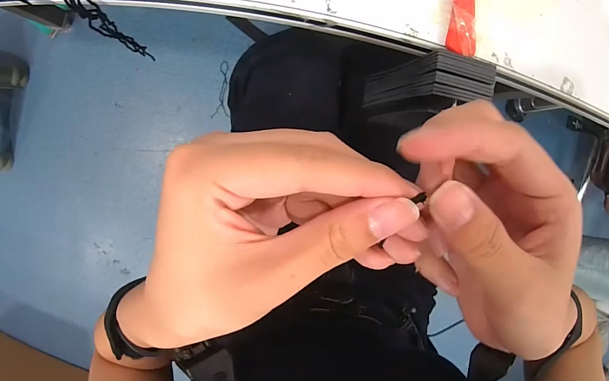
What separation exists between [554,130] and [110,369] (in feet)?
3.898

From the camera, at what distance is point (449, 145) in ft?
0.369

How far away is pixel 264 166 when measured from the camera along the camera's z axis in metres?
0.115

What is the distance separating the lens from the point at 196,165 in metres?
0.114

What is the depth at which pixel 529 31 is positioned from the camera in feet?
0.532

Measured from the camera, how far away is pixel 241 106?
0.498 metres

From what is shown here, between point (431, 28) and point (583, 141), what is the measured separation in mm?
1177

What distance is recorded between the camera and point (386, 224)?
121mm

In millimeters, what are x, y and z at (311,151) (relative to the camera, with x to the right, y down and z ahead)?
(2, -12, 118)

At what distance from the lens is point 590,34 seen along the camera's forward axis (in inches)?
6.52

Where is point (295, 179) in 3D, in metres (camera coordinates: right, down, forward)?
(-0.003, -0.003, 0.118)

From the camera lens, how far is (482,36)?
0.161 meters

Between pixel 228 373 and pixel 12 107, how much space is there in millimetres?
1008

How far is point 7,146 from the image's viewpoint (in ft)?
2.534

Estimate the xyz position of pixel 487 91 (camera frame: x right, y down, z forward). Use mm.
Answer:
(85, -46, 154)
